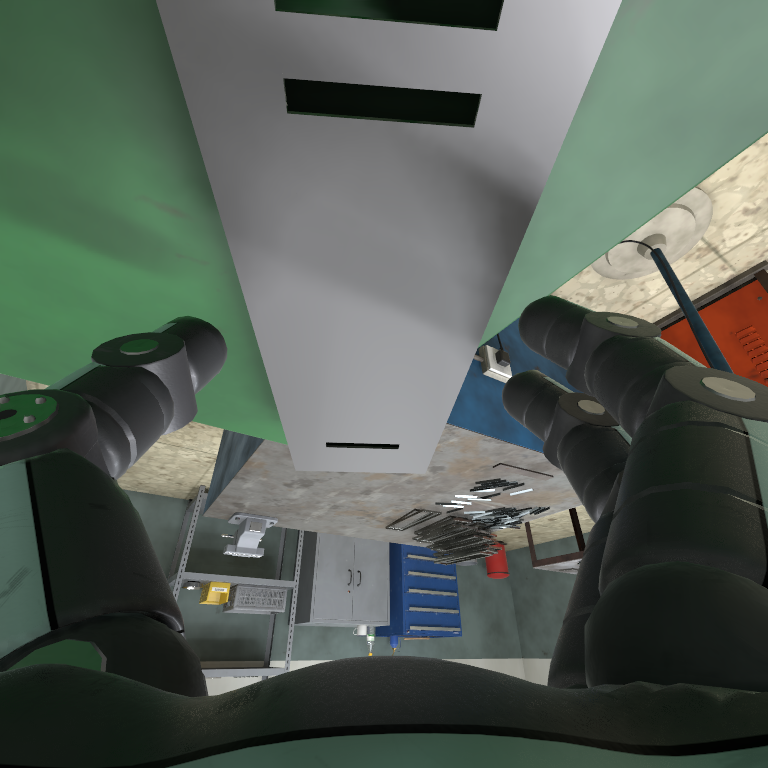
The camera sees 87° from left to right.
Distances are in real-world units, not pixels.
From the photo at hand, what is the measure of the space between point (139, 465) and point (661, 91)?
3.334m

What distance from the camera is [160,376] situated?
114 mm

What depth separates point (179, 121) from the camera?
0.130 m

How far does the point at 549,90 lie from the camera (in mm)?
90

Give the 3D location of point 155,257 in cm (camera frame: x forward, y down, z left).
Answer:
(17.4, -5.4, 9.8)

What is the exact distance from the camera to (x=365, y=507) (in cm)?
148.2

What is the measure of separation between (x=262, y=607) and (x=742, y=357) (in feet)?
10.579

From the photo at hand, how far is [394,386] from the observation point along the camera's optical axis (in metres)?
0.189

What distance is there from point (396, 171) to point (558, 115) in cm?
4.0

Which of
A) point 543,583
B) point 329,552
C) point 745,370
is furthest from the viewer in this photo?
point 543,583

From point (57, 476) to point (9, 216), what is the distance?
0.149 m

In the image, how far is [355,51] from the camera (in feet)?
0.276

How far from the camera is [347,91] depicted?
0.123 meters

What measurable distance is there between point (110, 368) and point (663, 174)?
0.619 ft

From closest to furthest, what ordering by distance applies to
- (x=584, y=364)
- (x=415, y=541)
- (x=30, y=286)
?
(x=584, y=364) < (x=30, y=286) < (x=415, y=541)

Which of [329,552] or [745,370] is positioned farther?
[329,552]

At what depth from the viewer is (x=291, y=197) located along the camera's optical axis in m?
0.111

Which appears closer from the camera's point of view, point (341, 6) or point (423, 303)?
point (341, 6)

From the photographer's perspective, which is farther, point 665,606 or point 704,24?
point 704,24

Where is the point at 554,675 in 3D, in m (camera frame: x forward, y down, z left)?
(0.072, 0.052, -0.030)

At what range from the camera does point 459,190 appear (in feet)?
0.358

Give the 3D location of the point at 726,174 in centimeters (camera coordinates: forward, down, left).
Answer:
(112.5, -58.2, -95.2)

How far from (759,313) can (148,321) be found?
1.786m
